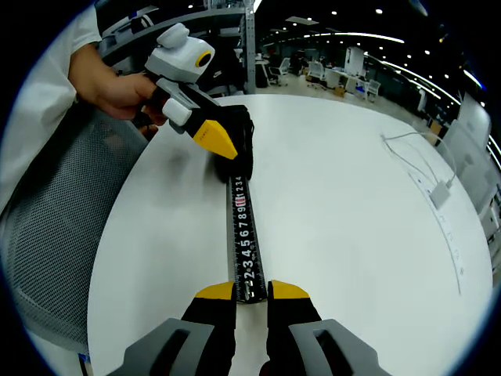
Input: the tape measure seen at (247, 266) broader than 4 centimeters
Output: nope
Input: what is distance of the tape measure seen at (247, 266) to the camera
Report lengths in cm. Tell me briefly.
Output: 11.9 centimeters from the camera.
